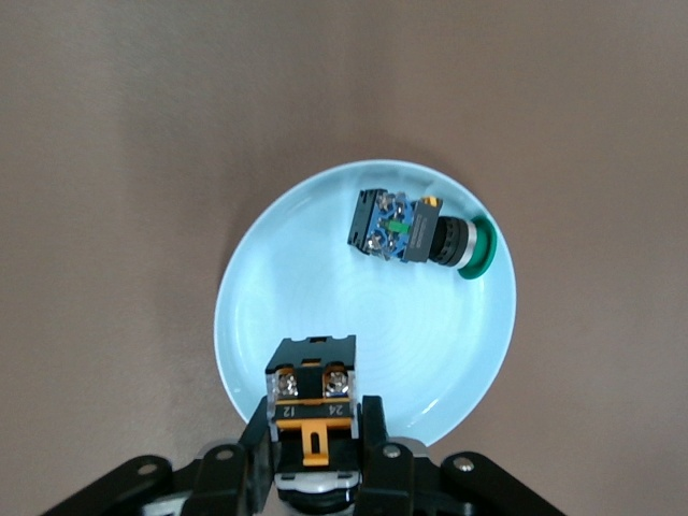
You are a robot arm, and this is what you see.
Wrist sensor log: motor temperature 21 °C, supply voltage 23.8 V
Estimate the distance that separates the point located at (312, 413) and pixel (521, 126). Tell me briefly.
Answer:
Roughly 0.229 metres in a straight line.
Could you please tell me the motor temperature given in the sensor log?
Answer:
21 °C
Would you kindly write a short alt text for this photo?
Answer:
A robot gripper and electrical switch parts at a light blue plate on a brown surface.
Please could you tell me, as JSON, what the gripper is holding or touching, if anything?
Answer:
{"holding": "black and orange electrical component with metal screws"}
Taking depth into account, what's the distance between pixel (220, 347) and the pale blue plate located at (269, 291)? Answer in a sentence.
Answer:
I get 0.040 metres.
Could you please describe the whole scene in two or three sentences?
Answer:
A round, pale blue plate sits on a plain brownish surface, with an electrical push-button switch that has a green end lying on it. At the bottom of the view, a black gripper holds a second electrical component, which is black with orange parts and metal screws, over the edge of the plate.
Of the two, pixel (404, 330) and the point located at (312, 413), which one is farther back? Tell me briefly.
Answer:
Looks like pixel (404, 330).
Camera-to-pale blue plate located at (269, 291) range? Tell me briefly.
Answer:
Looks like 0.236 metres.
